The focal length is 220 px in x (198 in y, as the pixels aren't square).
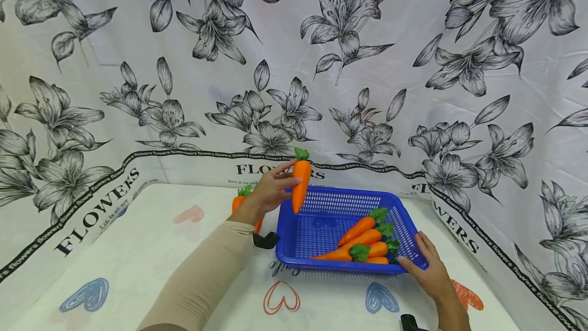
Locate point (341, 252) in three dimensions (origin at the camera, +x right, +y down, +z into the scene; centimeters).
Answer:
(10.0, 23.4, 52.0)

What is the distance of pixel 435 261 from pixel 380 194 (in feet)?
0.794

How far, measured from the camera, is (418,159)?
0.675 m

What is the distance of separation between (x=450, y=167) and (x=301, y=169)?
431mm

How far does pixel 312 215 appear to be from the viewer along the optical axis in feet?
2.235

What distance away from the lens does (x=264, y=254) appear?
0.549 metres

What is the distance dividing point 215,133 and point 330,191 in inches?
15.94

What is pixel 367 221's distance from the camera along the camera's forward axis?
64.0 cm

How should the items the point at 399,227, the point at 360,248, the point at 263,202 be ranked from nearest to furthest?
1. the point at 263,202
2. the point at 360,248
3. the point at 399,227

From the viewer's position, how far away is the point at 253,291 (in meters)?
0.477

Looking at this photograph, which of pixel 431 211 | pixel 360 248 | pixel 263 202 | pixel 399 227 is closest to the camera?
pixel 263 202

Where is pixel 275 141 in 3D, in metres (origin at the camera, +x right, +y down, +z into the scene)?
(-0.076, -0.080, 0.662)

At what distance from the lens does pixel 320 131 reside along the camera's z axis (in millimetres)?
626

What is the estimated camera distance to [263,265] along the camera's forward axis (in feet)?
1.734

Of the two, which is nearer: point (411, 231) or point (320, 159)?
point (411, 231)

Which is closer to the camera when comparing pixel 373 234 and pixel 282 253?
pixel 282 253

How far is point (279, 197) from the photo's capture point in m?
0.473

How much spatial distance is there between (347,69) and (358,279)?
0.576 m

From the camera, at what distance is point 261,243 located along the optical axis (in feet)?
1.382

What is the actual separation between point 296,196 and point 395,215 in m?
0.338

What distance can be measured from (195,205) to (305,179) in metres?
0.406

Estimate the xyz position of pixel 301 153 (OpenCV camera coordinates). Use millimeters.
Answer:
(3, -33, 529)
